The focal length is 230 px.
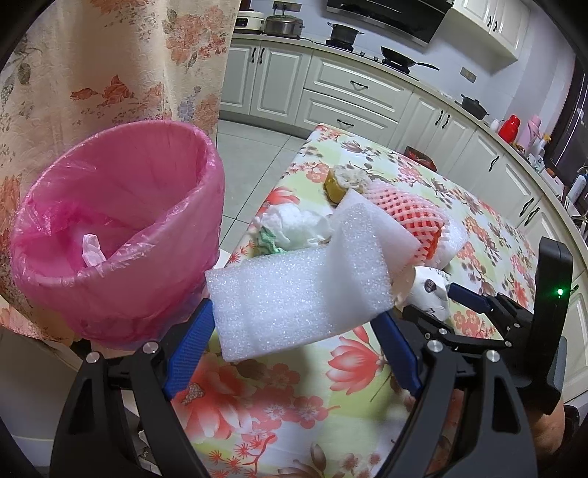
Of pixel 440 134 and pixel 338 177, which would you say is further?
pixel 440 134

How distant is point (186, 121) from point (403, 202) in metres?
0.447

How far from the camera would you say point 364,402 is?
0.495 ft

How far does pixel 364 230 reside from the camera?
0.109m

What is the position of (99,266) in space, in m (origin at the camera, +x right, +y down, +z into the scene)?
(-0.115, 0.015, 0.098)

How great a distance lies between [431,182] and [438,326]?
40.0 centimetres

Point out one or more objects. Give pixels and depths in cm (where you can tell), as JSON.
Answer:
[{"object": "pink-lined bin", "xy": [114, 253]}, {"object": "folded white foam sheet", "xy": [297, 294], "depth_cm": 11.5}, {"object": "floral tablecloth", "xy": [301, 397], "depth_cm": 14.9}]

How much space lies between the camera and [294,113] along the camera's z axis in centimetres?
152.5

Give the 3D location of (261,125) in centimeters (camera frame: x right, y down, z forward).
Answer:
(-25.4, -95.8, 167.1)

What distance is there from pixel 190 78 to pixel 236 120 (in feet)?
5.018

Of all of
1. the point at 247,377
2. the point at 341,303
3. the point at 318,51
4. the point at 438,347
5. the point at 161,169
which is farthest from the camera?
the point at 318,51

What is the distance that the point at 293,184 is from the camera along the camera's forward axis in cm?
30.3

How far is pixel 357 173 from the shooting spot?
0.303 meters

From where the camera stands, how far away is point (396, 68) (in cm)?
120.3

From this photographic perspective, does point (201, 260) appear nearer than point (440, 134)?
Yes

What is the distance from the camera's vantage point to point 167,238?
0.130 m

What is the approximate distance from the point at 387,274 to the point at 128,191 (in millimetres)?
355

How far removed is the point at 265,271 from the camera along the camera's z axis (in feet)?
0.396
